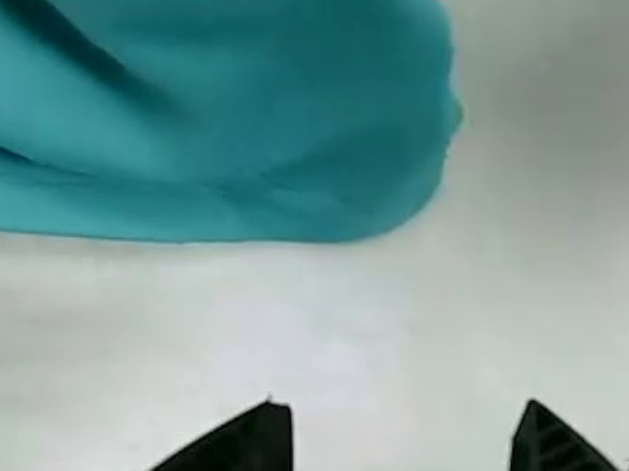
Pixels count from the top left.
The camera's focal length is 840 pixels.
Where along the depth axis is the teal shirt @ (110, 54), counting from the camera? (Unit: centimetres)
19.8 centimetres
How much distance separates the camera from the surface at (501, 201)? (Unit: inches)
8.3 inches
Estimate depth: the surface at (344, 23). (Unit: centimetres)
19.3 centimetres
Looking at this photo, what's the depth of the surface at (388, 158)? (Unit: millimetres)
206 millimetres
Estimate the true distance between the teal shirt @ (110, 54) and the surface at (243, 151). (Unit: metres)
0.037 metres
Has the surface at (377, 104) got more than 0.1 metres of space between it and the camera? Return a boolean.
true
